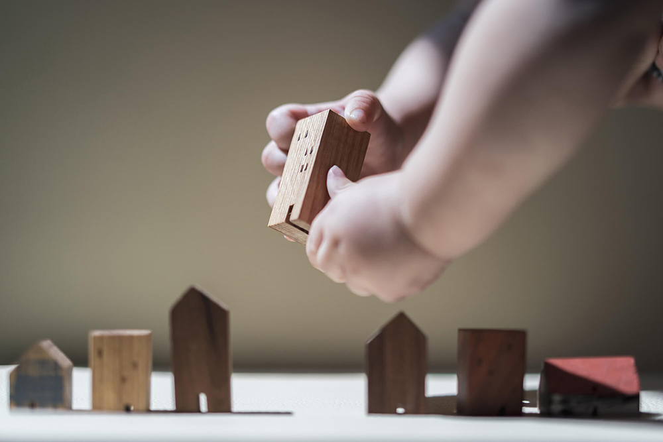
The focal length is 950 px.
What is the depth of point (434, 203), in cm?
32.0
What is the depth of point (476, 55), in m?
0.311
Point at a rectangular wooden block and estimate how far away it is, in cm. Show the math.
Position in the image: (313, 170)
Opposite edges: (281, 232), (342, 117)
Span in pixels = sqrt((342 - 281)^2 + (232 - 117)^2) = 130 px
Actual span ≈ 5.2 cm
Depth = focal length * actual span / span in pixels = 950 * 5.2 / 130 = 38.0 cm
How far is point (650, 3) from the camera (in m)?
0.305
